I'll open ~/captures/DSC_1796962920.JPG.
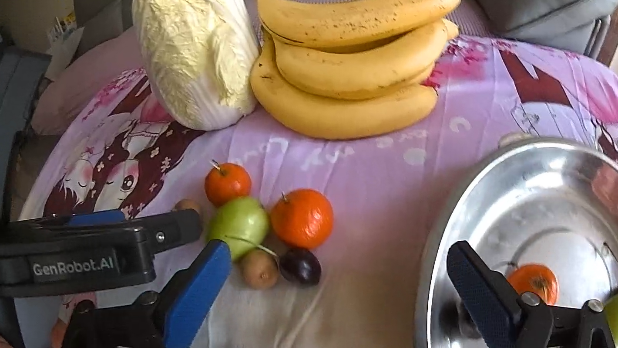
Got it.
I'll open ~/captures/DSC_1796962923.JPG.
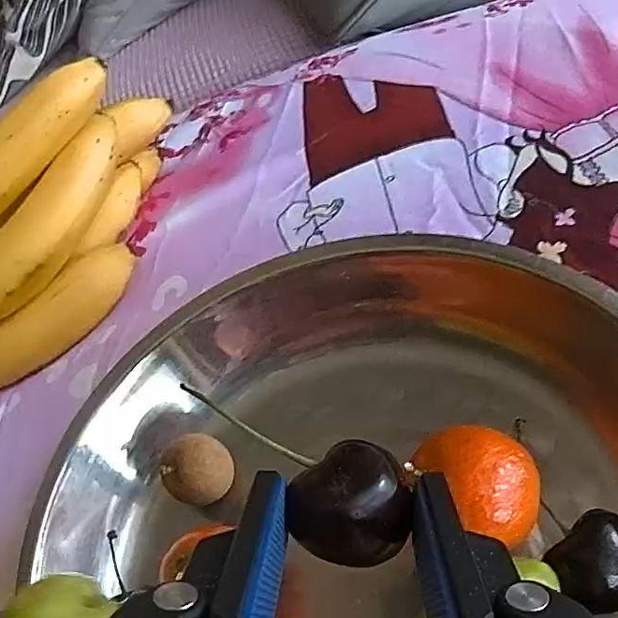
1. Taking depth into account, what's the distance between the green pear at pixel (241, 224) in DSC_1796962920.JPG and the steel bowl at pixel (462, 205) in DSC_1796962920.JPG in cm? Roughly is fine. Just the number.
14
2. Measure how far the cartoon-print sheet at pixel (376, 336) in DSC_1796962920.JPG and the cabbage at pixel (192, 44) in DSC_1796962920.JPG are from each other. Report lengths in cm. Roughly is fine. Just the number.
23
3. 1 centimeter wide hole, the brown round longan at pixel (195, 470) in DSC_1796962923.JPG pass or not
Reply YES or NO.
NO
